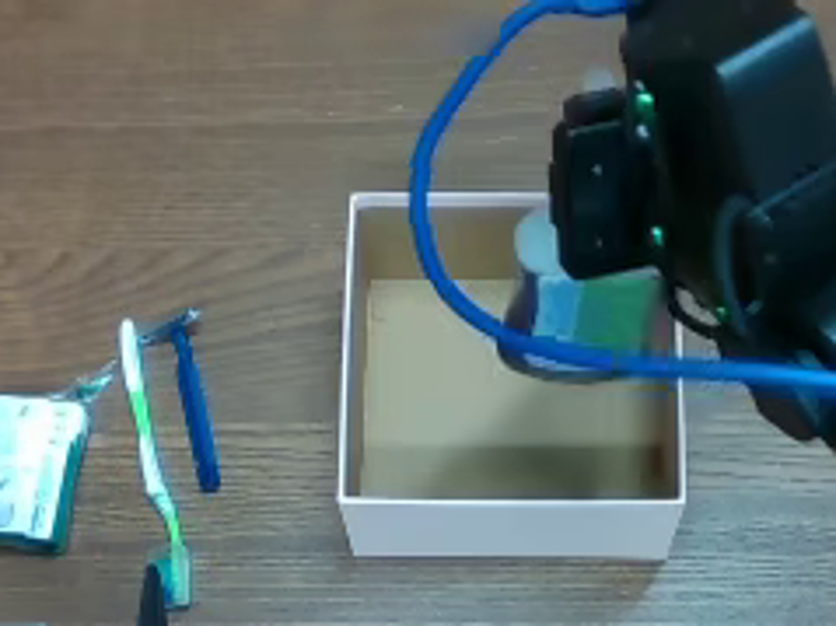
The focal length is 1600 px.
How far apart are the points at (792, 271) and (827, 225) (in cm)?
1.9
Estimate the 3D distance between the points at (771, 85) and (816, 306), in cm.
7.0
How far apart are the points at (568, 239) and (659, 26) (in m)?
0.130
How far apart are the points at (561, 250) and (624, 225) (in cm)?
2.8
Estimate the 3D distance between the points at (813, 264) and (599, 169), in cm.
12.7
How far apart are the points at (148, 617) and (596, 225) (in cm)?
27.3
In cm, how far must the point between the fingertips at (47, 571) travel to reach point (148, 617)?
6.5
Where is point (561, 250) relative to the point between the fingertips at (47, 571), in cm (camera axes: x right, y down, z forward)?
24.0, -13.8, -10.9
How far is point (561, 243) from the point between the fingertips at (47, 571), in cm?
29.9
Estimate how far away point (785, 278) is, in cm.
53.1
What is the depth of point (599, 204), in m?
0.638
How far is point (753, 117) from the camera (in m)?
0.499
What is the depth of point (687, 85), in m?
0.511
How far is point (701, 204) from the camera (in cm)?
54.0
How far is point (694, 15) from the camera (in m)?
0.523
